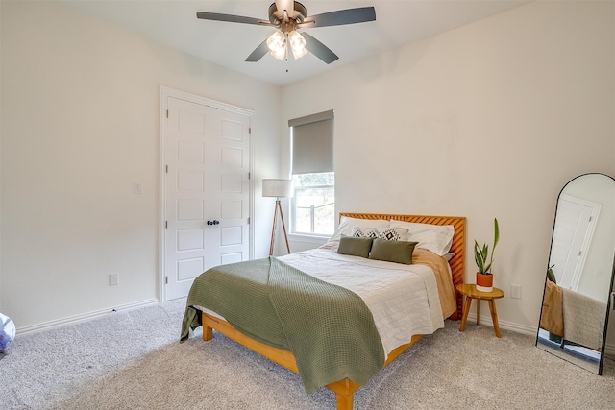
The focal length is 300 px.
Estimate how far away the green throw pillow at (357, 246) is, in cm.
299.8
